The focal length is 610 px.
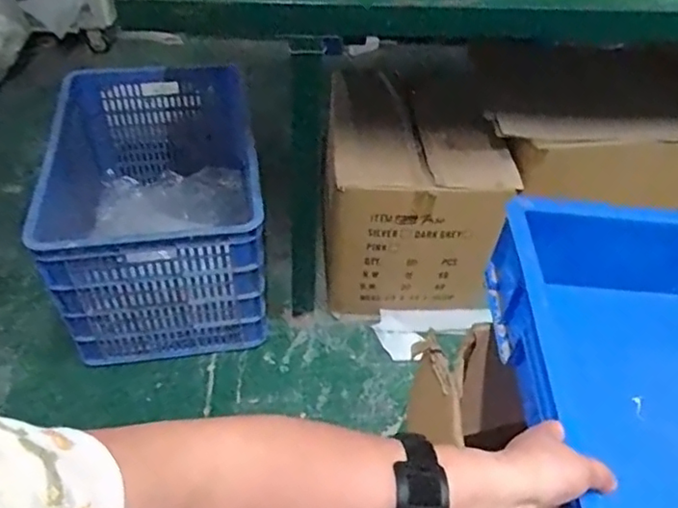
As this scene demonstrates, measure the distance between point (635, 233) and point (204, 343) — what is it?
3.064ft

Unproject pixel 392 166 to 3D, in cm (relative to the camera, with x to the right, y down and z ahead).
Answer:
(10.9, -17.8, 124.6)

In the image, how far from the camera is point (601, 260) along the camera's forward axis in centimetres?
70.6

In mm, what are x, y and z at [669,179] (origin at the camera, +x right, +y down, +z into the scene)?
(716, -161, 1317)

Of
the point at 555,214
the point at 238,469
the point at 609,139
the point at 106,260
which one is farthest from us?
the point at 609,139

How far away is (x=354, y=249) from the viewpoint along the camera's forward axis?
1330 mm

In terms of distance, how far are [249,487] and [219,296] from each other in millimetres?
914

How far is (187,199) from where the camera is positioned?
5.126 feet

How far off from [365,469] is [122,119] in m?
1.44

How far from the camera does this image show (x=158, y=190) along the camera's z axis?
5.375ft

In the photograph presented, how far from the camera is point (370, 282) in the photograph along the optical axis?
1.39m

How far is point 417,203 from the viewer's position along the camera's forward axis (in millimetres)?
1225

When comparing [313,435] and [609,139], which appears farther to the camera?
[609,139]

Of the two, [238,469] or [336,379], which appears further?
[336,379]

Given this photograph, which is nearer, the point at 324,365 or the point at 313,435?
the point at 313,435

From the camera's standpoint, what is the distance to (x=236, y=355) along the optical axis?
1.38m

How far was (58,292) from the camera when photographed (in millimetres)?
1138

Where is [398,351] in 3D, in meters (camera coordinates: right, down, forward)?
(0.138, 0.227, 1.414)

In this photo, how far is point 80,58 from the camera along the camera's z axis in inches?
93.58

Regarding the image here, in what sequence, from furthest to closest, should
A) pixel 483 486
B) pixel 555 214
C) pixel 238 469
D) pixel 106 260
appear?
1. pixel 106 260
2. pixel 555 214
3. pixel 483 486
4. pixel 238 469

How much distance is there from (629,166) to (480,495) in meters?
1.08

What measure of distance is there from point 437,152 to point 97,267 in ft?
2.34

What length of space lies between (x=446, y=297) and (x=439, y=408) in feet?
2.51
